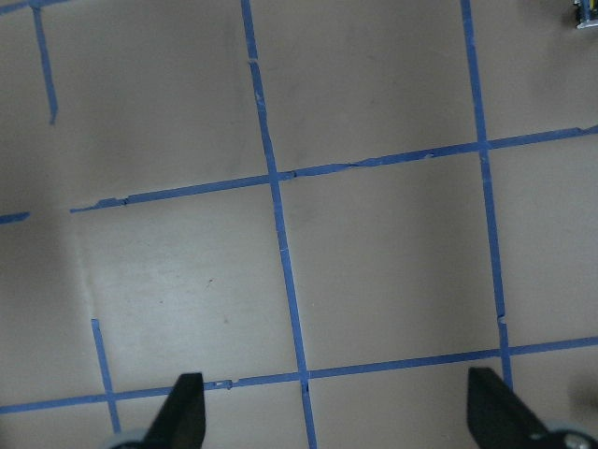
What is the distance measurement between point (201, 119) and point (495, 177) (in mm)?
343

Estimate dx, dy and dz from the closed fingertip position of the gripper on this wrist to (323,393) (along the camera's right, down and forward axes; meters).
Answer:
(0.013, 0.150, 0.369)

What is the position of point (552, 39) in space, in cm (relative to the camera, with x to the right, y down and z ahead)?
(27.1, -19.9, 47.0)

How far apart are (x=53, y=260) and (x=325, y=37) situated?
420 mm

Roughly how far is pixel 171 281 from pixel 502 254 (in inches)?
15.43

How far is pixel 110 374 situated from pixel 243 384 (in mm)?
168

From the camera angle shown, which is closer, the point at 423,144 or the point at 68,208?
the point at 423,144

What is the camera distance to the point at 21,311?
1.769 feet

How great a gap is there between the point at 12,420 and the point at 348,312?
1.503 ft

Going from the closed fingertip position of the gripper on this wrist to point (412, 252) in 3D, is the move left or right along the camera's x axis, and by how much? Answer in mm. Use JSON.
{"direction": "right", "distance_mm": 115}

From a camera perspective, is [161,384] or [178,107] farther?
[161,384]

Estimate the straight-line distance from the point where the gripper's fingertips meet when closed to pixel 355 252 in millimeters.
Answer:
352

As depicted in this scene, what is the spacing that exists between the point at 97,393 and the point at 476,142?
55.2cm

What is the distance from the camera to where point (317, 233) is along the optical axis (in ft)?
1.67

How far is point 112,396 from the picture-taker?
1.786 ft

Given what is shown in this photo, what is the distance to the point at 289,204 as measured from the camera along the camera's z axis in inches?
19.93

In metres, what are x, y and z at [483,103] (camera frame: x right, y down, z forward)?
(0.200, -0.132, 0.481)

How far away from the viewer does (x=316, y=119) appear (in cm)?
49.4

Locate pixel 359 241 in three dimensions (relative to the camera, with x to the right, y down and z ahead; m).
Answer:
(0.064, 0.024, 0.506)

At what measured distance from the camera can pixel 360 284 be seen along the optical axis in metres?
0.51

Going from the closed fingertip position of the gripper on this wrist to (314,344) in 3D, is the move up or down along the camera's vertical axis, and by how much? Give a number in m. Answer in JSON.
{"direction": "down", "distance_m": 0.089}

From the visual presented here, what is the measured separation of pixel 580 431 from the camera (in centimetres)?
51.2

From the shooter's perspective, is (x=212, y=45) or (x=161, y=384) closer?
(x=212, y=45)

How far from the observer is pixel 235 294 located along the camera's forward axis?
0.52m

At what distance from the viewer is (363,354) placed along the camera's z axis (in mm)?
520
